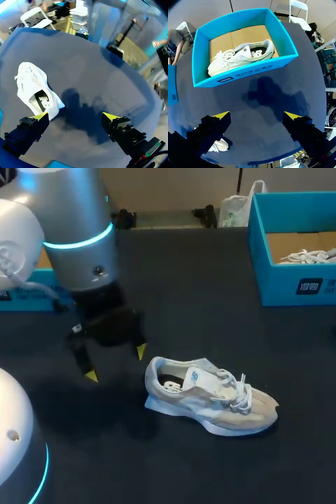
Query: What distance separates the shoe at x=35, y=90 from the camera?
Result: 19.3 cm
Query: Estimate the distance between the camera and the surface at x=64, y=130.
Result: 25.0 cm
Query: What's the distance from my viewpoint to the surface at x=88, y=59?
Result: 33.4 cm
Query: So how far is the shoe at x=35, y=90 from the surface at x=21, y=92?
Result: 6.4 cm
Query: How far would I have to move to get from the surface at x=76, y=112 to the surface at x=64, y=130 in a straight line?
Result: 9.2 cm
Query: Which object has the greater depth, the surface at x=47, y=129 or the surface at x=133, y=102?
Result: The surface at x=133, y=102
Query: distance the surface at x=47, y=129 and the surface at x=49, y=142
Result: 6.7 cm
